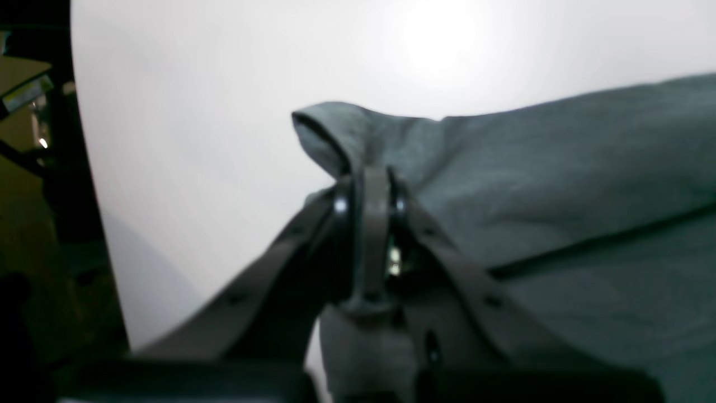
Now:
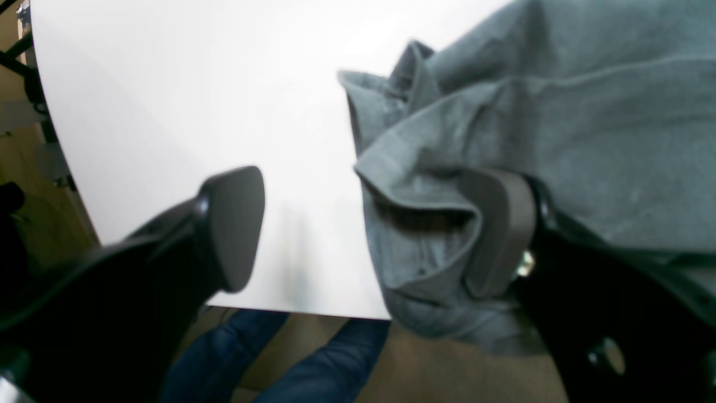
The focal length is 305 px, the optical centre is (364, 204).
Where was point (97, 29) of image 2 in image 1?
[175, 229]
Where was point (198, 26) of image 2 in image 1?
[252, 242]
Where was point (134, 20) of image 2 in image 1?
[205, 230]
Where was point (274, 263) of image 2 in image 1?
out of view
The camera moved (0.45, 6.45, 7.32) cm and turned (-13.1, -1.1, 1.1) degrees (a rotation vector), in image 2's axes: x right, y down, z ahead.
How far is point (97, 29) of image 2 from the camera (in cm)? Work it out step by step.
Same point in image 1: (175, 229)
Lens distortion: small
With the camera's turn undone = (175, 229) rotated by (13.1, 1.1, -1.1) degrees = (182, 163)
Disparity in y = 163 − 29 = 134 px
Pixels from centre = 163 − 204 = -41 px
Depth = (focal length × move down − pixels from centre × move ahead) ÷ disparity = (305 × 6.45 − (-41) × 7.32) ÷ 134 = (1967.25 − (-300.12)) ÷ 134 = 2267.37 ÷ 134 = 16.9 cm
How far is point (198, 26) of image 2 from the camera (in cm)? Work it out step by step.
Same point in image 1: (252, 242)
Lens distortion: small
With the camera's turn undone = (252, 242) rotated by (13.1, 1.1, -1.1) degrees = (259, 174)
Disparity in y = 174 − 26 = 148 px
Pixels from centre = 174 − 204 = -30 px
Depth = (focal length × move down − pixels from centre × move ahead) ÷ disparity = (305 × 6.45 − (-30) × 7.32) ÷ 148 = (1967.25 − (-219.6)) ÷ 148 = 2186.85 ÷ 148 = 14.8 cm
